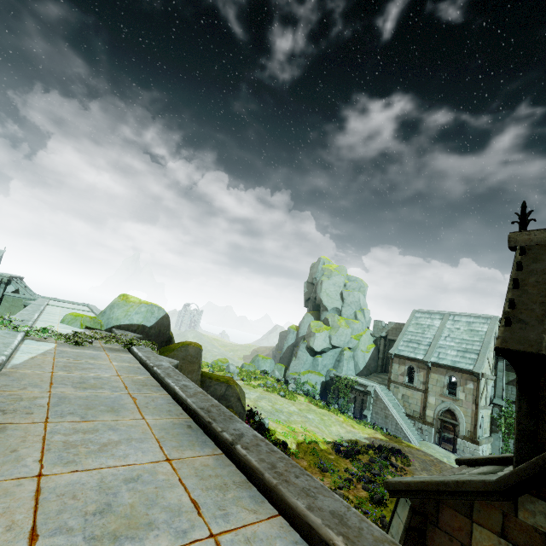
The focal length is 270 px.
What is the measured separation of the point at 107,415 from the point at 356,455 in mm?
20334

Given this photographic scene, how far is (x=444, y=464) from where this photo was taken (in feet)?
71.5

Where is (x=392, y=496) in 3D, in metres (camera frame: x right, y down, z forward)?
(2.54, 4.77, 5.83)

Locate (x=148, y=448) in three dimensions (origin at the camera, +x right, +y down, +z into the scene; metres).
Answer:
(-1.66, 2.35, 3.65)

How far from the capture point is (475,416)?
2416 cm

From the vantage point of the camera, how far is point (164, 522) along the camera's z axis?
2.47m

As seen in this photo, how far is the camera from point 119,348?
9.80 metres

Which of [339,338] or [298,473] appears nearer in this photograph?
[298,473]

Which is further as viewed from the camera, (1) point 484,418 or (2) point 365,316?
(2) point 365,316

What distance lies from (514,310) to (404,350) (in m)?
27.8

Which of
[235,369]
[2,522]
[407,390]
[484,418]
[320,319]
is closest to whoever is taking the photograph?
[2,522]

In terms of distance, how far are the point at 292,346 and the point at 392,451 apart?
22.9m

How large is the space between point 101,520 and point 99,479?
0.62 metres

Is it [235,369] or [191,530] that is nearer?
[191,530]

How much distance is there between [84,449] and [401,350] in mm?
33034

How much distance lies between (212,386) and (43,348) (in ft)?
27.0

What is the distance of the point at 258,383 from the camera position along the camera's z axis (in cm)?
3073

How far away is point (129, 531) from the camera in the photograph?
7.57ft

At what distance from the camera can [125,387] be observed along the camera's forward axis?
5832mm

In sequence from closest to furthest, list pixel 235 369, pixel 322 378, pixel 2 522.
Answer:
pixel 2 522
pixel 235 369
pixel 322 378

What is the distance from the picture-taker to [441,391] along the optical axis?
87.7 ft

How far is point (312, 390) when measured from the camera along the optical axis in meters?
34.3

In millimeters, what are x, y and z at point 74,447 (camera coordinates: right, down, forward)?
(-2411, 2121, 3318)
